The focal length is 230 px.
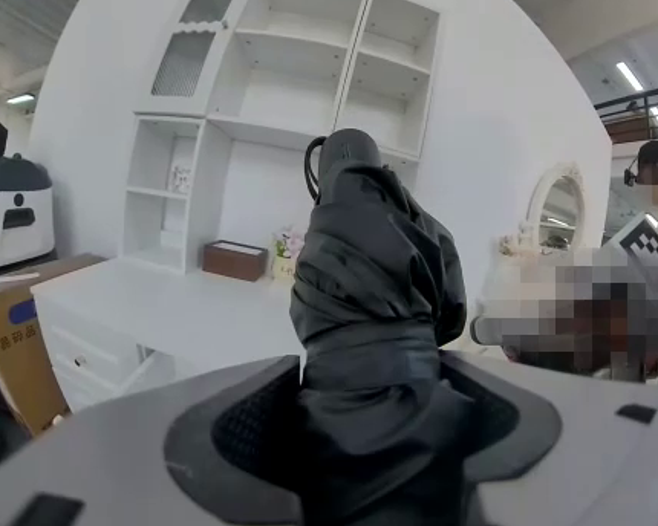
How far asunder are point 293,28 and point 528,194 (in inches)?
55.29

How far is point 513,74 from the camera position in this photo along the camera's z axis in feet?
2.399

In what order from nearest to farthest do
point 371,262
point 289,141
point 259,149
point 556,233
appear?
point 371,262 < point 289,141 < point 259,149 < point 556,233

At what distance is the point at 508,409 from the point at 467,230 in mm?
1078

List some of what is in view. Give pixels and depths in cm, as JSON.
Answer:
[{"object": "umbrella", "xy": [374, 285], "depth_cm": 9.1}]

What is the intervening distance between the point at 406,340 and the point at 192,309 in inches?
23.31

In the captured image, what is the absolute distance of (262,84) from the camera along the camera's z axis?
0.770 m

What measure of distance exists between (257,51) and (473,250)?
1.244 meters

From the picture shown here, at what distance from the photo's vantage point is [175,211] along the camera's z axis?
90.3cm

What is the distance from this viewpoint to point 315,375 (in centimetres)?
9.6

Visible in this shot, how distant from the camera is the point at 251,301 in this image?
2.143 feet

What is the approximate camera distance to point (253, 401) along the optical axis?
78mm

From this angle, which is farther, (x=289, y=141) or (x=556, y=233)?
(x=556, y=233)

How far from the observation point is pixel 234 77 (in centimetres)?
65.4

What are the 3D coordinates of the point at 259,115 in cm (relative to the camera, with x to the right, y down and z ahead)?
(-29.5, -58.1, 80.5)

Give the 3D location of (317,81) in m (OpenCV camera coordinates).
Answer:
(-0.067, -0.730, 0.772)

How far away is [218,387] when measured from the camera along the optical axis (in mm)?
79

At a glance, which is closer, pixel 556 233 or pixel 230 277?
pixel 230 277
